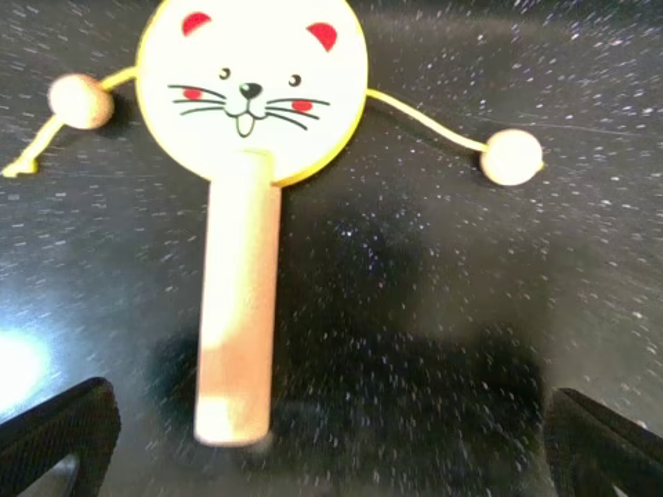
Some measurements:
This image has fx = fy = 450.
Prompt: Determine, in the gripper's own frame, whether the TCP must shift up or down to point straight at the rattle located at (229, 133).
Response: Up.

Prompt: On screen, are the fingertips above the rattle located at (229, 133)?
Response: No.

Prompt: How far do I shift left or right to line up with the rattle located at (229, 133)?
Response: Left by 0.9 inches.

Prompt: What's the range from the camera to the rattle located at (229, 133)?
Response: 4.0 inches.

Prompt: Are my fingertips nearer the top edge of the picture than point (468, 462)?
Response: Yes.

